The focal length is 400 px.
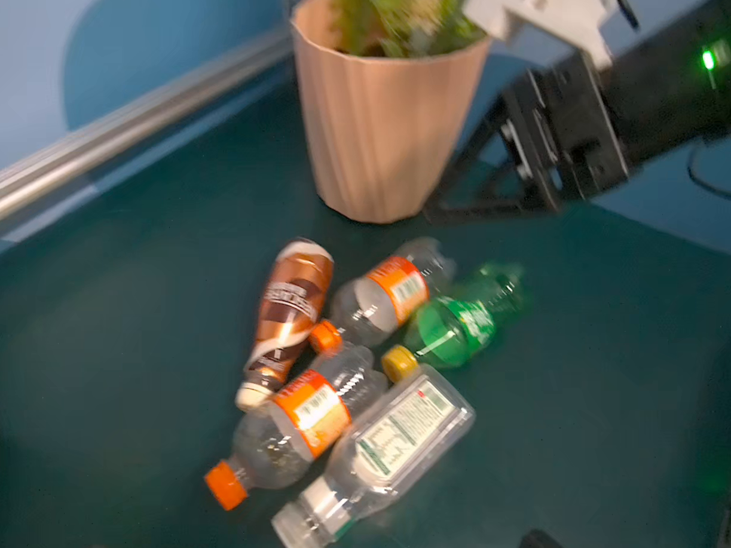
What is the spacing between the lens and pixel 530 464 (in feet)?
1.130

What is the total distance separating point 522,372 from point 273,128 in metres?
0.488

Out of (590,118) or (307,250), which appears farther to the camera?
(307,250)

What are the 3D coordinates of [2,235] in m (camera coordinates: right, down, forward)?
(-0.440, -0.045, 0.434)

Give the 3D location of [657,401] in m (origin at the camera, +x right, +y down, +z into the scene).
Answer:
(0.262, 0.111, 0.401)

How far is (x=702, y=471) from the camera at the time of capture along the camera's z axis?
0.362m

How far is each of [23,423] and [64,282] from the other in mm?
160

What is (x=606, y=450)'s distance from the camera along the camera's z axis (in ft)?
1.189

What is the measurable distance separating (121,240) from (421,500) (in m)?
0.427

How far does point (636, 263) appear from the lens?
518 millimetres

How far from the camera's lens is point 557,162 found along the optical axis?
23.0 centimetres

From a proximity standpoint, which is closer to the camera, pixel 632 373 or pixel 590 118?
pixel 590 118

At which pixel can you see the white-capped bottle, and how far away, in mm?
(386, 447), 278 mm

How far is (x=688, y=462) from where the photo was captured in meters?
0.366

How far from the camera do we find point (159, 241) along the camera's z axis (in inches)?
18.37

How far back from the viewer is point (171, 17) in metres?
0.510

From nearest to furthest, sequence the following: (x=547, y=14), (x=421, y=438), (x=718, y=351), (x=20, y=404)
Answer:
(x=547, y=14) → (x=421, y=438) → (x=20, y=404) → (x=718, y=351)

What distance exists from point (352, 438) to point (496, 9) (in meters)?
0.262
